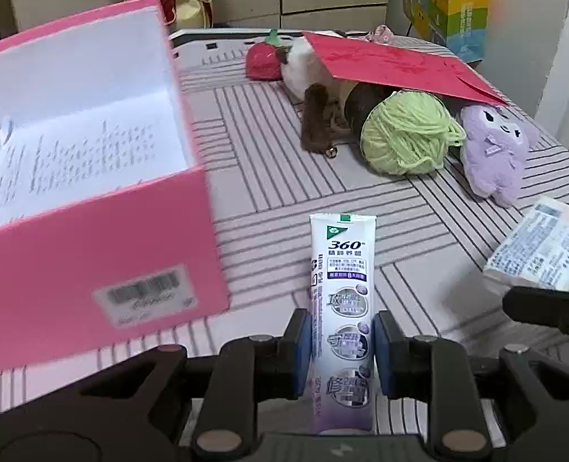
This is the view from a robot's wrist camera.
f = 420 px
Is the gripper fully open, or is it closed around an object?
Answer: Closed around an object.
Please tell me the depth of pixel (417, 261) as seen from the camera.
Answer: The image puts pixel (417, 261) at a depth of 10.5 inches.
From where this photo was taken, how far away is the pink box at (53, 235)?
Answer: The pink box at (53, 235) has a depth from the camera of 6.2 inches.
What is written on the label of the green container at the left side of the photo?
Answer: The container at the left is pink, and its label is illegible.
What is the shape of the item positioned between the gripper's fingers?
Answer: It is a long, narrow, flattened tube.
